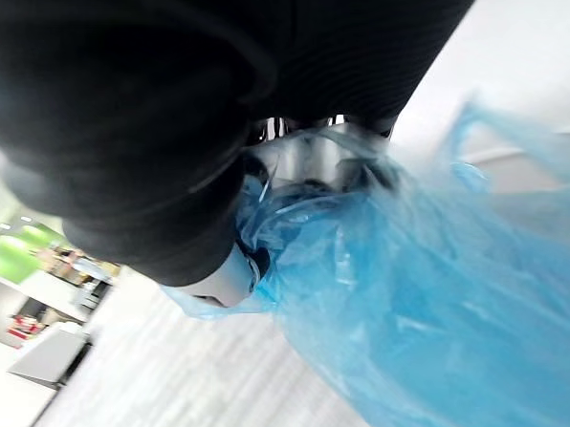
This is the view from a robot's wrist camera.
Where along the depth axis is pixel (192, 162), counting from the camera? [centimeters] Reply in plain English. Pixel (192, 162) appears at a camera distance of 6.2 cm.
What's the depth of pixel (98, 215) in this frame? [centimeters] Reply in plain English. Pixel (98, 215) sits 6.4 cm from the camera.
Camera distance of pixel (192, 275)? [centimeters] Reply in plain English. The camera is separated from pixel (192, 275) by 9.5 cm.
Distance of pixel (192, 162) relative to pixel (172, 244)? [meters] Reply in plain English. The distance separating pixel (172, 244) and pixel (192, 162) is roughly 0.027 m.
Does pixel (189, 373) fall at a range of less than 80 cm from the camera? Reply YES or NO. NO
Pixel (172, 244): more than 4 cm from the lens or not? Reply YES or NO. YES
